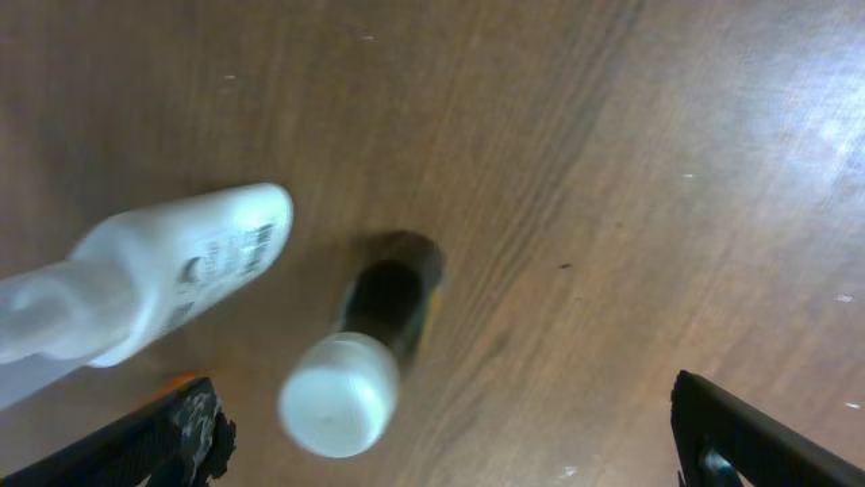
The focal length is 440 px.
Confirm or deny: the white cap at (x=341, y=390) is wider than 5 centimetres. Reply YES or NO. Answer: NO.
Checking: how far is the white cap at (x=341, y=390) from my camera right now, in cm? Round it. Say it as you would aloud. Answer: Eleven centimetres.
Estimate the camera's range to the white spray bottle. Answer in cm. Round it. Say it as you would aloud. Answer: Fourteen centimetres.
